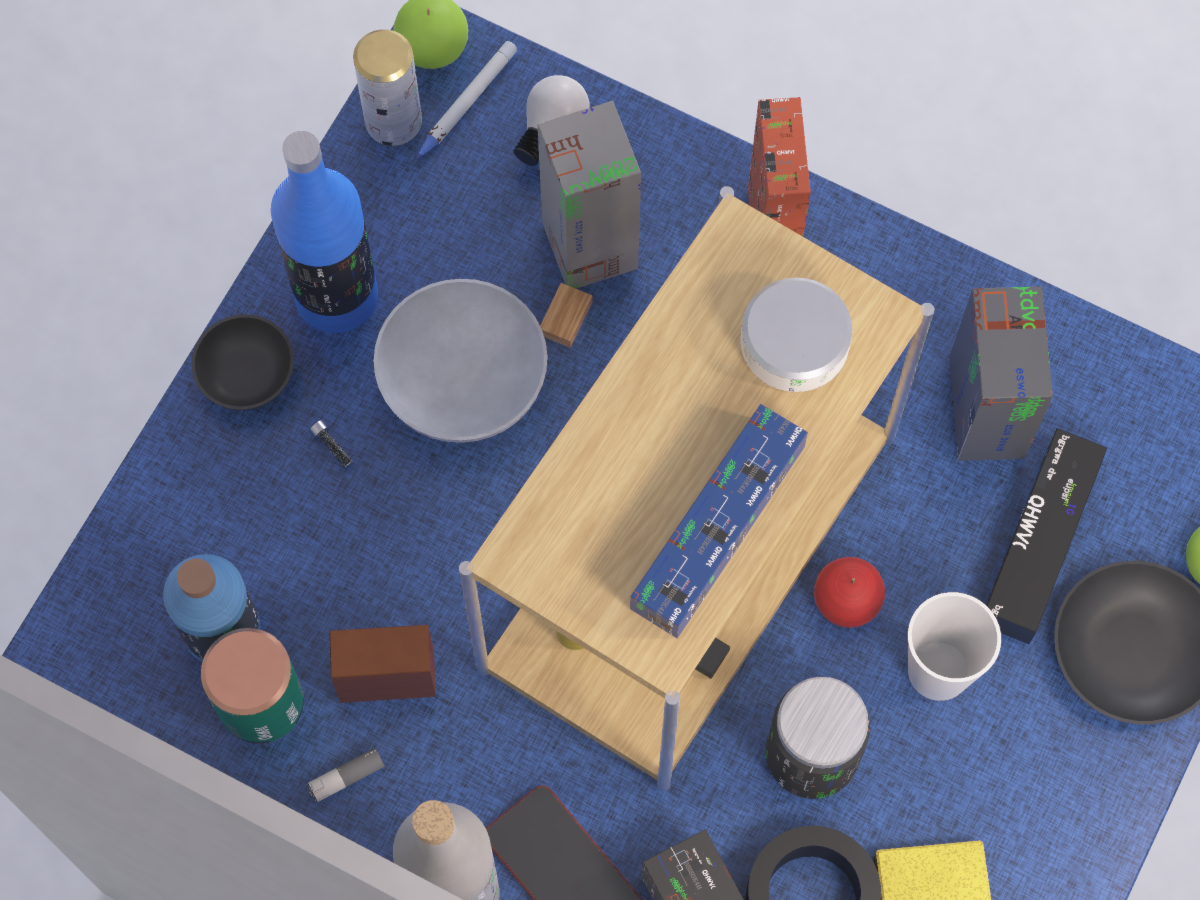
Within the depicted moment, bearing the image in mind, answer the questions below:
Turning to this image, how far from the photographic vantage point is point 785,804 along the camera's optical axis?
224.3cm

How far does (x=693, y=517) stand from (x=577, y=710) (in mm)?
337

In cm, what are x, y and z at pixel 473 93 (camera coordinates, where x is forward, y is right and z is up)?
(245.6, -11.8, 33.2)

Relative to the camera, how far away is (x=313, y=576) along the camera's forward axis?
7.583 ft

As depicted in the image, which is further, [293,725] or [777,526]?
[293,725]

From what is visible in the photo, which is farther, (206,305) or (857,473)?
(206,305)

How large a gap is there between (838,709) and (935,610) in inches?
5.35

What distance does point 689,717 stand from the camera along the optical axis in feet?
7.38

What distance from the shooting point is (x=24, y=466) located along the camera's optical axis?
317.3cm

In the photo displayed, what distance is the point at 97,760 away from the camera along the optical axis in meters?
1.89

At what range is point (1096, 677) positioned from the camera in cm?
227.5

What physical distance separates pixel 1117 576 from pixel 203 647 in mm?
789

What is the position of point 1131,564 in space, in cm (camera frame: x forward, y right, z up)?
(228.6, 46.1, -9.9)

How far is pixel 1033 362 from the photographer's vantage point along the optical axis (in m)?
2.21

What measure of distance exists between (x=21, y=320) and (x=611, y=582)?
145.6 cm

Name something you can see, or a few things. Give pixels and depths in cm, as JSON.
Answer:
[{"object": "can", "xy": [252, 685], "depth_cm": 216.5}, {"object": "cup", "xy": [951, 644], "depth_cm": 228.4}]

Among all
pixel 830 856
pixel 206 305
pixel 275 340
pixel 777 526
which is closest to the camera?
pixel 777 526

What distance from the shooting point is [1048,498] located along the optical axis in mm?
2292
